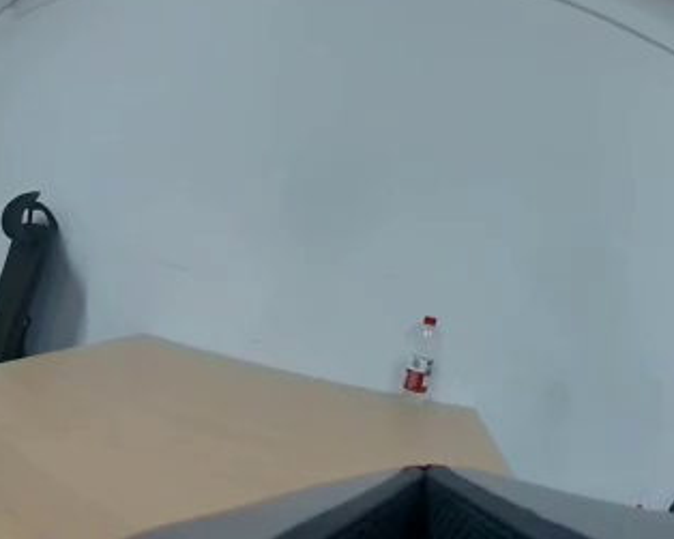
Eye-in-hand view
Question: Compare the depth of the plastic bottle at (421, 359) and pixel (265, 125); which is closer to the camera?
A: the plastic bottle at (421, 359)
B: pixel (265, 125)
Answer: A

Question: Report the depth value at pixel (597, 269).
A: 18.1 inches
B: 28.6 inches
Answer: B

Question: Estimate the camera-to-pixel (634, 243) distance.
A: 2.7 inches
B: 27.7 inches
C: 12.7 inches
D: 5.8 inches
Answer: B

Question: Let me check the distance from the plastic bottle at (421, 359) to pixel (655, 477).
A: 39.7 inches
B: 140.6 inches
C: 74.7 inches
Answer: A

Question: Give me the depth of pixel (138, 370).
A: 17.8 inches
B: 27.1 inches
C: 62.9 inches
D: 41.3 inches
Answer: B

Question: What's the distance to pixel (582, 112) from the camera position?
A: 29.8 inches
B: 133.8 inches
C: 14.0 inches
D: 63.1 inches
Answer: A

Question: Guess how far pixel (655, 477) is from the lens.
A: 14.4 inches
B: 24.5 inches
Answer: B

